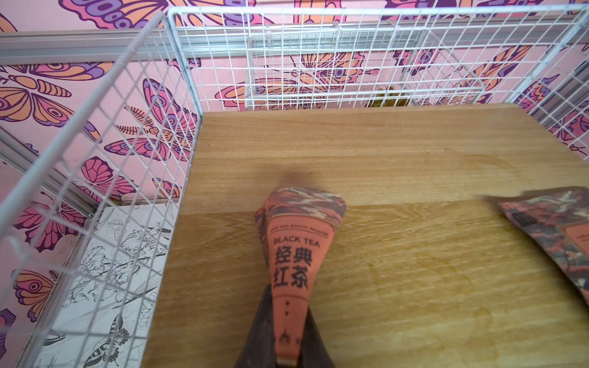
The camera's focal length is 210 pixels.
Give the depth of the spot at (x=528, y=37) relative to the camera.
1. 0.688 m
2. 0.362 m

2

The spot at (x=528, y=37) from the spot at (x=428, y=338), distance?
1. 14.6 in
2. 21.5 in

2

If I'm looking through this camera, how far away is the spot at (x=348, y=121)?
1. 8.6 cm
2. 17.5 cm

2

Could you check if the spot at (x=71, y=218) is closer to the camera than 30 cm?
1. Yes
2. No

2

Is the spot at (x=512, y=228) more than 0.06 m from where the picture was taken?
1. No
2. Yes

2

